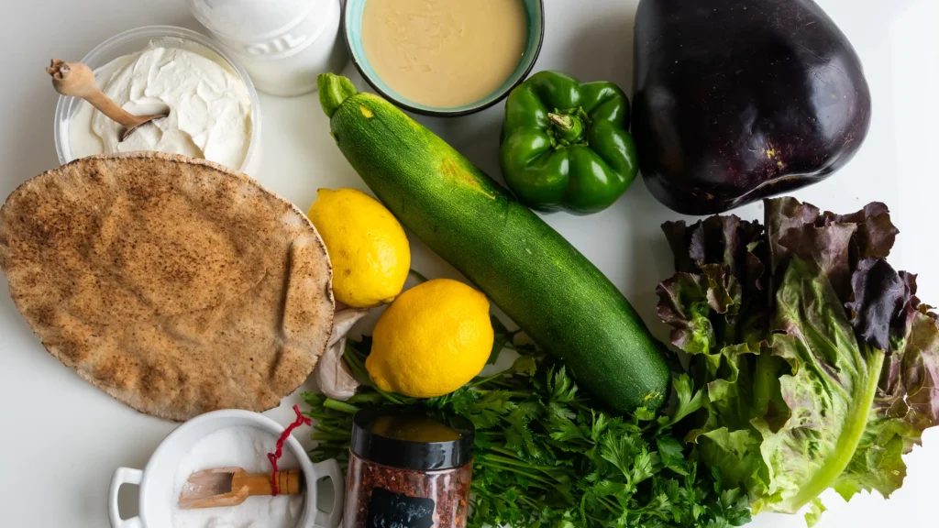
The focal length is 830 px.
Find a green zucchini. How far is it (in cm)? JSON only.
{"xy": [500, 248], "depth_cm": 46.9}
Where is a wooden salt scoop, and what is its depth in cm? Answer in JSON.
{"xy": [234, 487], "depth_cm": 48.7}
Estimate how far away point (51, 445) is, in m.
0.508
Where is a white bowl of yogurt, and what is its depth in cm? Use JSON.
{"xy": [158, 87], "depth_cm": 47.6}
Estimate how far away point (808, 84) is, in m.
0.433
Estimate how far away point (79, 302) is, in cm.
47.1
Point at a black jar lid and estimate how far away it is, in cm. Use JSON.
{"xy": [412, 439], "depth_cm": 43.9}
